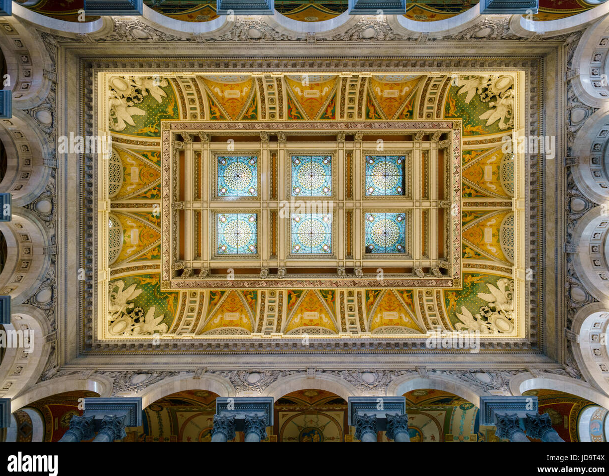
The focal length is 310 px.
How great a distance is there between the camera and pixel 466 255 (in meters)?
12.6

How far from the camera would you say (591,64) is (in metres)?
8.47

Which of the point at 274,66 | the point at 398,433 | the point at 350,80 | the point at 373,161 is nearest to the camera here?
the point at 398,433

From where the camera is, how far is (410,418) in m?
10.8

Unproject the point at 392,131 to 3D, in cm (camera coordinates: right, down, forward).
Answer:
(345, -418, 1216)

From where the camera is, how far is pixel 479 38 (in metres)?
8.87

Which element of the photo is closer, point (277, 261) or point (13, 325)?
point (13, 325)

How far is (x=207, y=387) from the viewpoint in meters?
9.31

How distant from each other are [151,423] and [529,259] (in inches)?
537

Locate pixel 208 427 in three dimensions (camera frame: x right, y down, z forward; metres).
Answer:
(-3.26, 6.45, 10.72)

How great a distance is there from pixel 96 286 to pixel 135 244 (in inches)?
95.7

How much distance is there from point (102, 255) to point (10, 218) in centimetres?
345

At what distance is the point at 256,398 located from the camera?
28.0ft

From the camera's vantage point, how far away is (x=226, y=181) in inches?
520

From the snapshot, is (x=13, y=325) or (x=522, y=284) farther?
(x=522, y=284)

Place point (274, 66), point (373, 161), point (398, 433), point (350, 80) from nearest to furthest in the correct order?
point (398, 433) → point (274, 66) → point (350, 80) → point (373, 161)

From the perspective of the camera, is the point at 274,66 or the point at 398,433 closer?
the point at 398,433

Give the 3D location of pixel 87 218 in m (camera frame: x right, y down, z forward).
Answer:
(-6.90, -0.62, 9.95)

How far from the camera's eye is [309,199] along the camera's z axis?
13008mm

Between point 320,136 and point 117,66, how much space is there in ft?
23.9

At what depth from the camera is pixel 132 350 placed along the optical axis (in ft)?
33.6

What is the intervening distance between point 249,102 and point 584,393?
14080 mm
